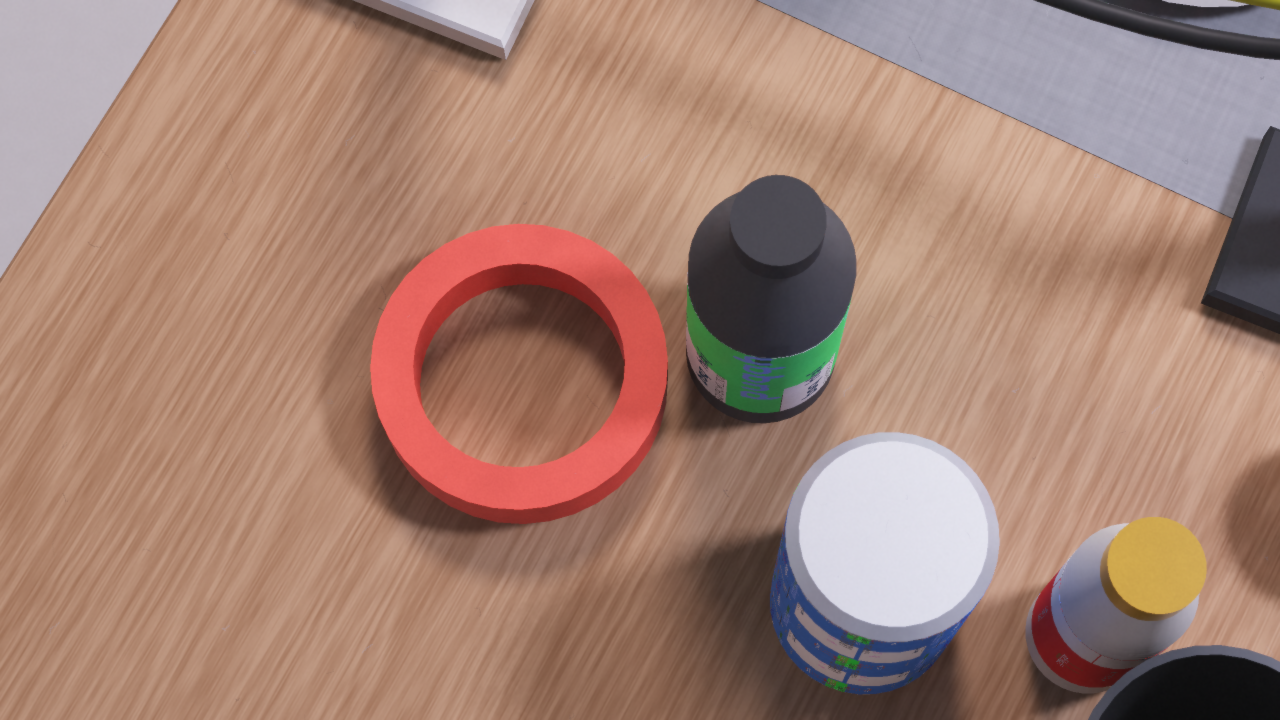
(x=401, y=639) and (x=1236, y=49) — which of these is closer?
(x=1236, y=49)

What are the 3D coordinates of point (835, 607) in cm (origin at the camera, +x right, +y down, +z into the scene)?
(5.9, 7.5, 70.0)

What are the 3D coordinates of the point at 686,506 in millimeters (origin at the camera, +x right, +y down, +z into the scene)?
(17, 53, 834)

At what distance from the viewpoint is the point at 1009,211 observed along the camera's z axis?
2.836 feet

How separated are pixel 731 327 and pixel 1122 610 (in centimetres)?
15.2

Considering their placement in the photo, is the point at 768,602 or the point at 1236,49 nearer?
the point at 1236,49

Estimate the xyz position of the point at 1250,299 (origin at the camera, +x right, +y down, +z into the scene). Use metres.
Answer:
(0.222, -0.022, 0.837)

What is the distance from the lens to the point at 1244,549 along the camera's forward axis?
2.714ft

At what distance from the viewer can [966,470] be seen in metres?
0.713

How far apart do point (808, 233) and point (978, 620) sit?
18.5 cm

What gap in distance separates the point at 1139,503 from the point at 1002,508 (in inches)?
1.95

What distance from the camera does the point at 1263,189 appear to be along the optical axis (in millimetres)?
849

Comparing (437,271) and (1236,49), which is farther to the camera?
(437,271)

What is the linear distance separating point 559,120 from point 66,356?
0.204m

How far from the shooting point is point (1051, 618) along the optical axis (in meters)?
0.765

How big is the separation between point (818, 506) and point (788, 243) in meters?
0.082

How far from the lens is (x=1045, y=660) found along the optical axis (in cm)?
79.9

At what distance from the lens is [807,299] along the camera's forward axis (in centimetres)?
73.5

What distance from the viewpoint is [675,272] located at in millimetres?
859

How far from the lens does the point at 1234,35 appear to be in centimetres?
73.4
